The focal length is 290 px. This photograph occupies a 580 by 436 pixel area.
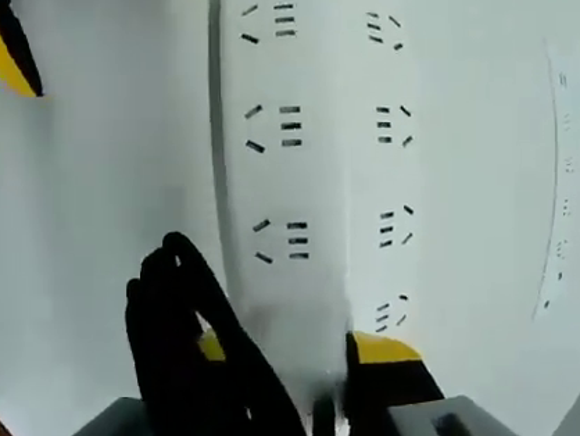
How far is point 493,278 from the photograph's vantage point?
199mm

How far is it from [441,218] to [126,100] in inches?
7.92

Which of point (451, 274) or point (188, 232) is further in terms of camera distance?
point (451, 274)

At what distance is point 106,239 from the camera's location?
5.54 inches

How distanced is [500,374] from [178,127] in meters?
0.394

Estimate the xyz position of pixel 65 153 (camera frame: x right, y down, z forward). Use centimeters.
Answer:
(-12.6, -3.5, 12.6)

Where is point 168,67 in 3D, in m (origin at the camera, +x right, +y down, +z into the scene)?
(-0.064, -0.078, 0.128)

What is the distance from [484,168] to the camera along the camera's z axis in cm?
17.5

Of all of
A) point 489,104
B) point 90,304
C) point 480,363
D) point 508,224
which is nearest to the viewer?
point 90,304

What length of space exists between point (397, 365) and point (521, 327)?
27.0cm

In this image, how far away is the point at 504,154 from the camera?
0.177 m

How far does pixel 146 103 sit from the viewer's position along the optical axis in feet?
0.428

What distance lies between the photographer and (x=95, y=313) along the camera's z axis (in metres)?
0.147

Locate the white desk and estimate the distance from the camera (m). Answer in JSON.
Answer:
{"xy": [88, 195], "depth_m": 0.134}

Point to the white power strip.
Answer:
[317, 125]

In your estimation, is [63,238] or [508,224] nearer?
[63,238]

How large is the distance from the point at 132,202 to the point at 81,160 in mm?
40

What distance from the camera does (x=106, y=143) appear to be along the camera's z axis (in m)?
0.131

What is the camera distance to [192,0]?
0.121 meters
